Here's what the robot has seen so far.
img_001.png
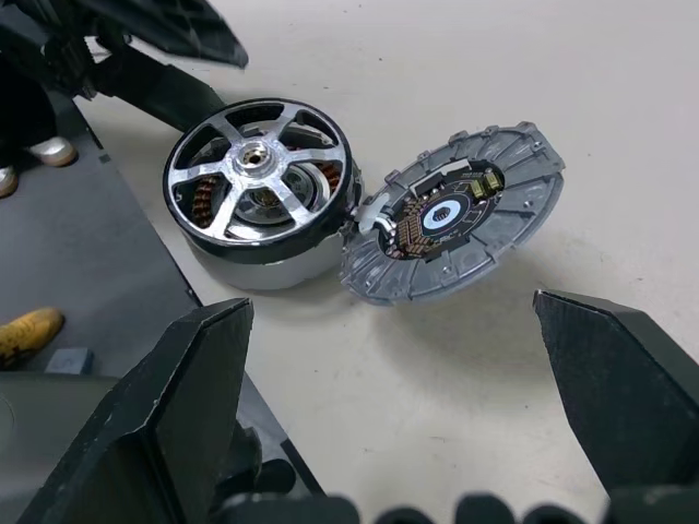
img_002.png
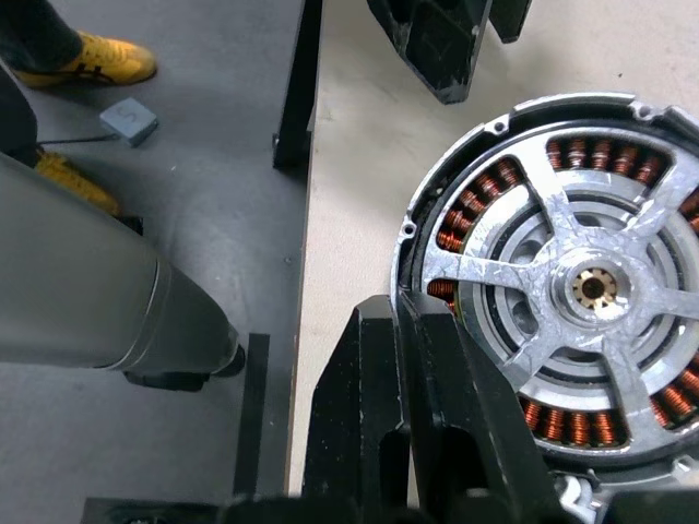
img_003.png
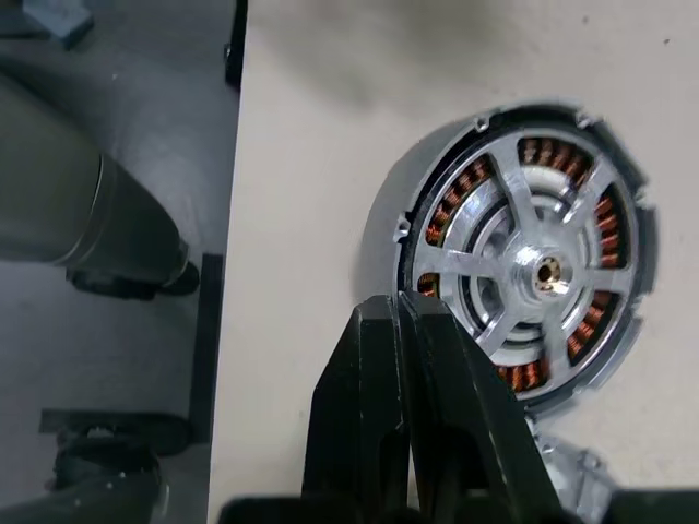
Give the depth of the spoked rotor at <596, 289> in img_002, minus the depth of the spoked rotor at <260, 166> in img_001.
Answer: -84 millimetres.
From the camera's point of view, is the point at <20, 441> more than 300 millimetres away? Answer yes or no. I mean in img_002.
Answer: Yes.
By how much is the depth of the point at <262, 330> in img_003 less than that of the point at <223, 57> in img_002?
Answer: 781 millimetres.
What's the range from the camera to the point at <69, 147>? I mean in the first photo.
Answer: 1167 millimetres.
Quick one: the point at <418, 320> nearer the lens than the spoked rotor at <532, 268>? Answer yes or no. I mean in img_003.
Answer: Yes.
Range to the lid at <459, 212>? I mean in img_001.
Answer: 159 millimetres.
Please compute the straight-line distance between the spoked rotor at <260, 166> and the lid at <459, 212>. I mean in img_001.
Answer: 85 millimetres.
